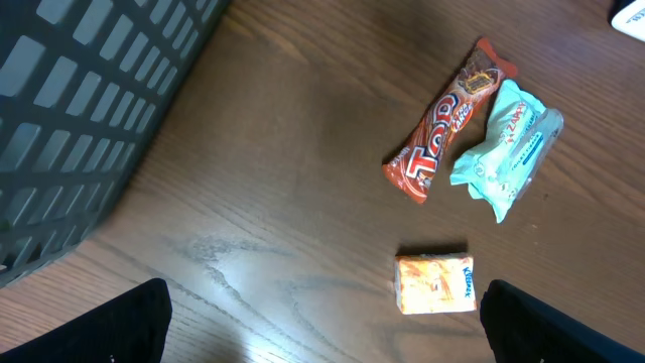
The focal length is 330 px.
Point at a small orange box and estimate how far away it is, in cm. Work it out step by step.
Pixel: (433, 277)
Edge pixels: (395, 285), (473, 282)
Apparent span = √((473 - 395)² + (285 - 282)²) = 78 px
True span ≈ 7.3 cm
Depth = focal length · true span / apparent span = 330 · 7.3 / 78 = 30.9 cm
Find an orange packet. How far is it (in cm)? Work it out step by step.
Pixel: (410, 169)
Edge pixels: (400, 188), (499, 58)
Apparent span = √((499 - 400)² + (188 - 58)²) = 163 px
True span ≈ 16.8 cm
Depth = focal length · true span / apparent span = 330 · 16.8 / 163 = 34.0 cm
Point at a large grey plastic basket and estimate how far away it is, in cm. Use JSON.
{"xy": [97, 54], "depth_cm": 17.6}
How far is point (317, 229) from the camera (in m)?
0.331
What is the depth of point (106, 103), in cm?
20.7
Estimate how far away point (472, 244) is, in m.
0.342
